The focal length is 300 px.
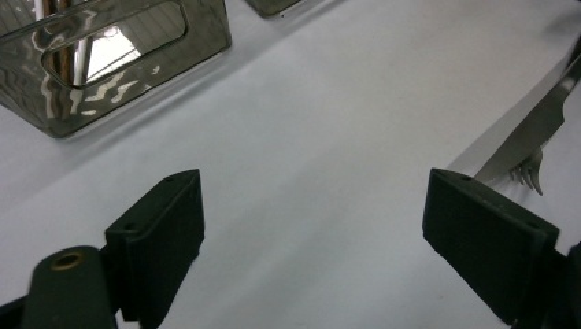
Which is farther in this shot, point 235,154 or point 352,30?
point 352,30

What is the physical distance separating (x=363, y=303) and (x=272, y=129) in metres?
0.125

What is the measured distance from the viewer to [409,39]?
24.6 cm

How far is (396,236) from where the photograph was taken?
0.599 feet

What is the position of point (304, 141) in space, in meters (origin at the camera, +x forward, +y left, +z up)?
(0.208, -0.011, 0.016)

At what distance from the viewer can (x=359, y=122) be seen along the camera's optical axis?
214 millimetres

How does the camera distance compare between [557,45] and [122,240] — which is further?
[557,45]

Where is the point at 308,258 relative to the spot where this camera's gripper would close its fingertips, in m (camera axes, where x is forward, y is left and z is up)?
(0.065, -0.001, -0.050)

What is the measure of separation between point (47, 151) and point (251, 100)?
146 mm

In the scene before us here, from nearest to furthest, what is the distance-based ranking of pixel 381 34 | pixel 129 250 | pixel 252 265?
pixel 129 250, pixel 252 265, pixel 381 34

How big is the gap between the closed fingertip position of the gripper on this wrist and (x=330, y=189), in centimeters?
8.4

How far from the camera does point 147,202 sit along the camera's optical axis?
0.249 ft

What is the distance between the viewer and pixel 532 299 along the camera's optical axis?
6.5 centimetres

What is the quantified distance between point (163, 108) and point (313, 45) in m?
0.128

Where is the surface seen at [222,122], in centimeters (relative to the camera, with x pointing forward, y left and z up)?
(21.4, 4.8, 3.0)

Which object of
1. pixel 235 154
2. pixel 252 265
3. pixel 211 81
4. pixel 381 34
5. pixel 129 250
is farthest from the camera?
pixel 381 34

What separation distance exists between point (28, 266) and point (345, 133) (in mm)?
214

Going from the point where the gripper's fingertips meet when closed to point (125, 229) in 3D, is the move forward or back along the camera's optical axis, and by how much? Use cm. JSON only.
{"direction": "back", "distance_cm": 4.8}

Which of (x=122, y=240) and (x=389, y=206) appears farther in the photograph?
(x=389, y=206)

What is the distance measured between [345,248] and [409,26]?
0.643 feet

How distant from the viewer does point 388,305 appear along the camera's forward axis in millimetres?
167

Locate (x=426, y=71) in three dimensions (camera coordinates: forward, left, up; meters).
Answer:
(0.233, -0.109, 0.073)

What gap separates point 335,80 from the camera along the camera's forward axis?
0.229m

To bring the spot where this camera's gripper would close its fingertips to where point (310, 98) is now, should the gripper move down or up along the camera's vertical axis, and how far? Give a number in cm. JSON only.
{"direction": "up", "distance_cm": 5.6}

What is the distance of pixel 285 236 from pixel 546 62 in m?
0.251

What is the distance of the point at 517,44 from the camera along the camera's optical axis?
0.803 feet

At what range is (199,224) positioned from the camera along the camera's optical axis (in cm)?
9.2
